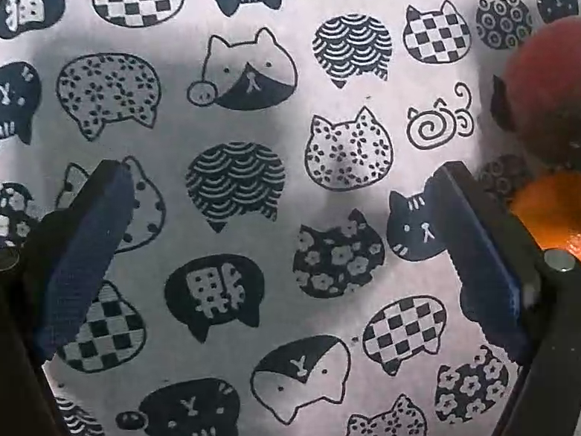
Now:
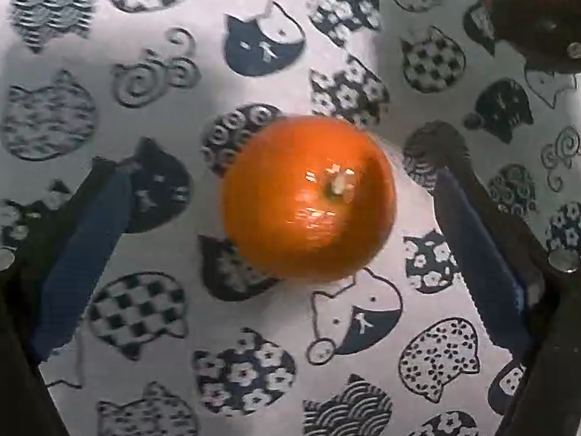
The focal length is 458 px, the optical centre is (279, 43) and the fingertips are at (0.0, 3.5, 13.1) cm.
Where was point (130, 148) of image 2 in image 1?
[421, 185]
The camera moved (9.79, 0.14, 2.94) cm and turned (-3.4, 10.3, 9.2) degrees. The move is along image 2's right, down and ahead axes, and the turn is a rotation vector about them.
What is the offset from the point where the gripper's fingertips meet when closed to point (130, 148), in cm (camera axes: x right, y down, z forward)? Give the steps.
In image 1: (421, 185)
Lens distortion: too large to triangulate
Depth: about 17.8 cm
Right of the camera: about -6.1 cm
Down from the camera: about 4.3 cm
Offset = (right, down, depth) - fingertips = (-6.1, 4.3, 17.8) - (0.0, 3.5, 13.1) = (-6.1, 0.8, 4.7) cm
Would closing now pinch that exact spot? no
